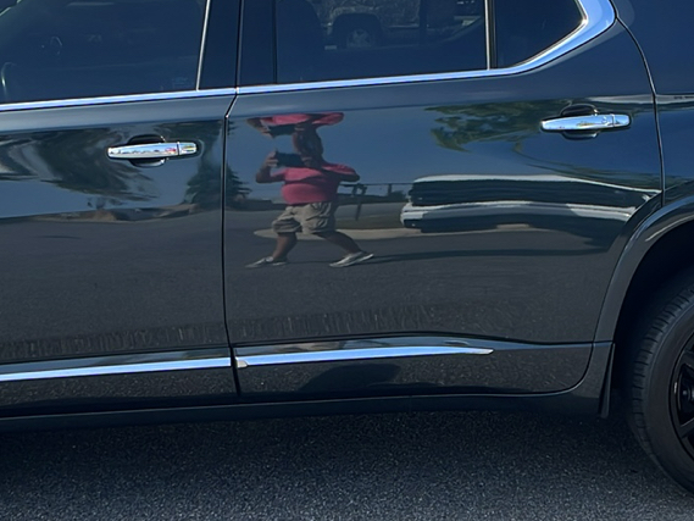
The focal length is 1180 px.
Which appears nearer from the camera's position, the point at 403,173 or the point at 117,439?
the point at 403,173

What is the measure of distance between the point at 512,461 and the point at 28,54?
211cm

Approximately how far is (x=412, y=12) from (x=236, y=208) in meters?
0.80

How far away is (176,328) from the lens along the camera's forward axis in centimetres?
348

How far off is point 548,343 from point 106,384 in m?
1.33

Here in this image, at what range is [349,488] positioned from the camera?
3895 mm

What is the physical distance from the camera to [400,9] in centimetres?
355

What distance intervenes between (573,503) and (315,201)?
4.27 ft

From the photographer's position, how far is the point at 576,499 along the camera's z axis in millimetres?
3833

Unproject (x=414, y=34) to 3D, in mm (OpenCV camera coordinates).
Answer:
(199, -677, 3539)

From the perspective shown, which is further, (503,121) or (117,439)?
(117,439)

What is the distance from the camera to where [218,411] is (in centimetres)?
362

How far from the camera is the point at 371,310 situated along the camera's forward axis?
3.52 m

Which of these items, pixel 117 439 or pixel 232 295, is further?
pixel 117 439

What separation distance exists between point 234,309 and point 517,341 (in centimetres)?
86

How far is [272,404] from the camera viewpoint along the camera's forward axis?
3.64 metres

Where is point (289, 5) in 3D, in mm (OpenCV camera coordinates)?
(-174, -766, 3534)

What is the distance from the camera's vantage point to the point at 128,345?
3491 mm

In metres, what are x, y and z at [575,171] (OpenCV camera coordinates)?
(0.66, -0.26, 3.48)

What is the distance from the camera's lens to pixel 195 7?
3.54 metres

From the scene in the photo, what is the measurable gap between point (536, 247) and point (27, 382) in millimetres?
1557
